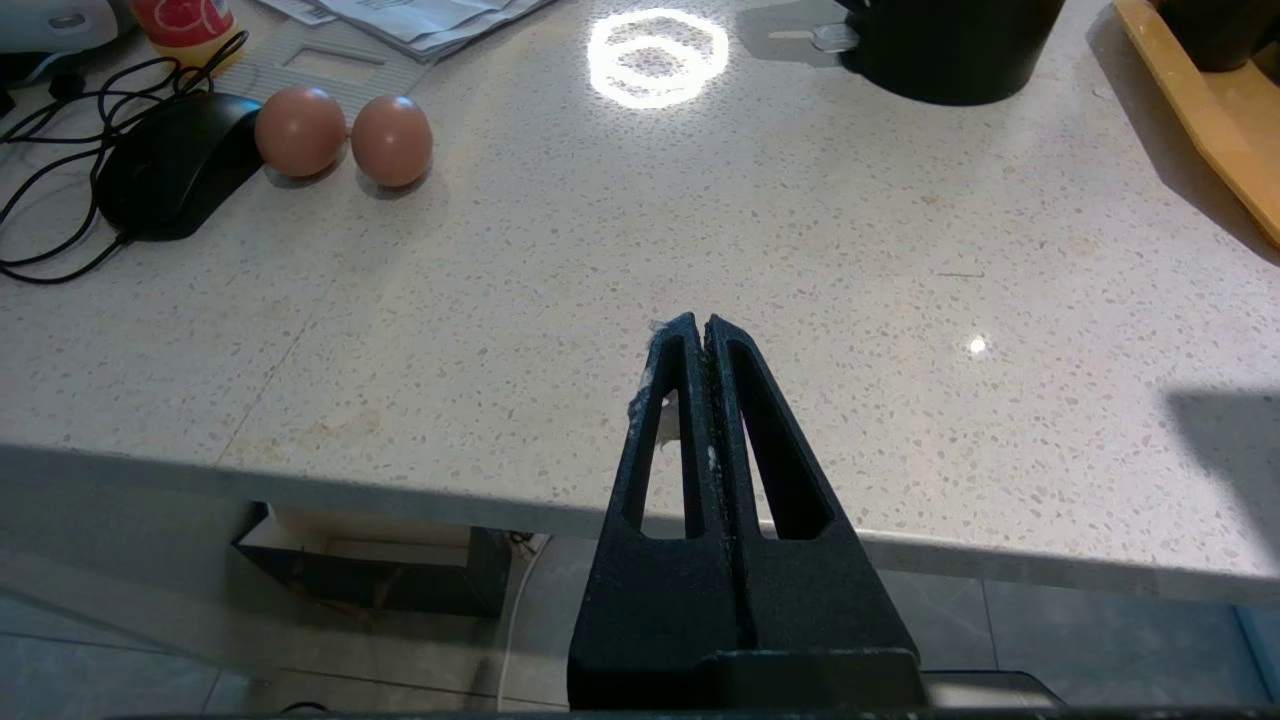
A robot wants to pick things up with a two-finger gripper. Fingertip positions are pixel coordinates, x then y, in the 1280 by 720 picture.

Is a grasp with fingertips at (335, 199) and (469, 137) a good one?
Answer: Yes

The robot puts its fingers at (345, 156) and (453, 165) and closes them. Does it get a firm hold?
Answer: Yes

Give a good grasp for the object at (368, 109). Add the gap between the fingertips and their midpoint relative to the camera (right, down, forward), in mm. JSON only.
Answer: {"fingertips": [[339, 175], [458, 146]], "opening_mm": 71, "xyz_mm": [-144, -123, 385]}

